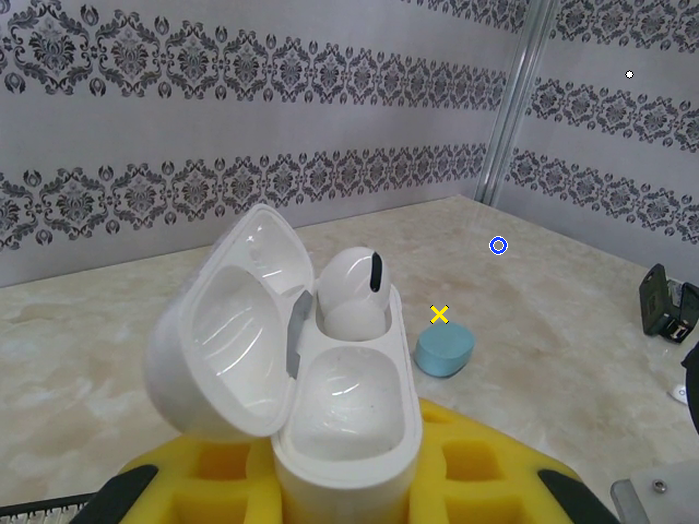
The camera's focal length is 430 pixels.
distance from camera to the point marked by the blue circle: 65 centimetres.
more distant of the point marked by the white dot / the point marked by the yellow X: The point marked by the white dot.
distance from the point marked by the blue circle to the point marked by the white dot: 37 centimetres.
